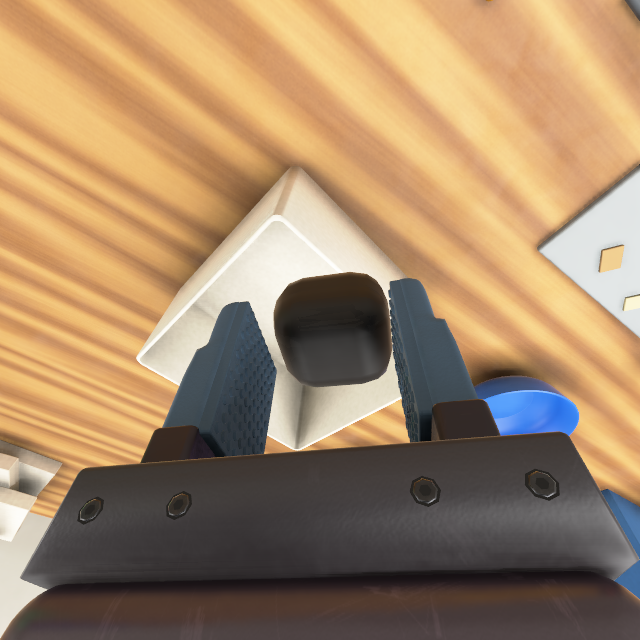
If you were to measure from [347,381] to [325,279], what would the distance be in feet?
0.143

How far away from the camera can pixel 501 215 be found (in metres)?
0.324

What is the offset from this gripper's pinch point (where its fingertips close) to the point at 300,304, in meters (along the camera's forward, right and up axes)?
(0.002, -0.010, 0.010)

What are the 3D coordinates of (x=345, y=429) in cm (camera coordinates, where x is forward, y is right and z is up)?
(55.4, 4.0, -17.3)

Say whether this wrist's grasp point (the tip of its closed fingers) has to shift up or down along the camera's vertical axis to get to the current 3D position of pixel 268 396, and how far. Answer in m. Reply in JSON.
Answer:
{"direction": "down", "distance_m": 0.024}

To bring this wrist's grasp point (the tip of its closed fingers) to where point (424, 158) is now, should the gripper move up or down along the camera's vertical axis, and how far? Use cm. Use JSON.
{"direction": "up", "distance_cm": 14.1}

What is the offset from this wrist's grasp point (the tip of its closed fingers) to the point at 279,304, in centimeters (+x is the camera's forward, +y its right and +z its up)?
(0.9, -1.9, 1.0)

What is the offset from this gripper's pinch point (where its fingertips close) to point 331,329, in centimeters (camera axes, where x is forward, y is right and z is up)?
(-0.1, 0.2, 0.1)

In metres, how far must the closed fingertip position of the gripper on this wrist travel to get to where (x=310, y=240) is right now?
0.116

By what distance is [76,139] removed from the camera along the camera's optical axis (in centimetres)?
30.3

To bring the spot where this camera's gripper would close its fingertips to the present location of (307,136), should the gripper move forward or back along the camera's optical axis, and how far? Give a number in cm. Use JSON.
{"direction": "forward", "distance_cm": 16.0}

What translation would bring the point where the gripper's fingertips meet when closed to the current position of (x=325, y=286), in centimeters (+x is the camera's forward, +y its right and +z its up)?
(0.6, 0.0, 1.7)

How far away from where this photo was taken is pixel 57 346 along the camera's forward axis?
47.0 centimetres

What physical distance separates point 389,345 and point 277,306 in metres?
0.049

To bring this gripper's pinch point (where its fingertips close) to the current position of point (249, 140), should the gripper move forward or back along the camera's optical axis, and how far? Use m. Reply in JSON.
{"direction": "forward", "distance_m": 0.165}

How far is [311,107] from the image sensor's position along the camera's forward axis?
278 mm

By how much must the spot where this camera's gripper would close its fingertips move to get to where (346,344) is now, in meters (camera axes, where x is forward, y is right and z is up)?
(0.002, 0.008, -0.005)

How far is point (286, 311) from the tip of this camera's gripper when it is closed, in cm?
1.7

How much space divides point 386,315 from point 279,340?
0.142 feet

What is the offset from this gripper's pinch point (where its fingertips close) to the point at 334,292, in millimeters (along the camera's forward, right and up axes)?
(2, 3, 15)
